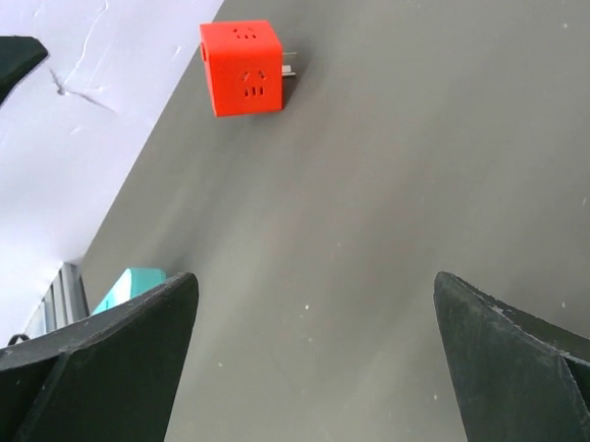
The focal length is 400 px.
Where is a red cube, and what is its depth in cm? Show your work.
Position in the image: (242, 67)
Endpoints: (244, 20), (252, 113)
Apparent size = sqrt((252 - 244)^2 + (113 - 20)^2) = 93 px
True size ≈ 7.9 cm
Depth = focal length * true size / apparent size = 400 * 7.9 / 93 = 34.0 cm
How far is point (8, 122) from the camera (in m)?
0.541
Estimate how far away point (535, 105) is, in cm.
19.9
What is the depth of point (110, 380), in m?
0.088
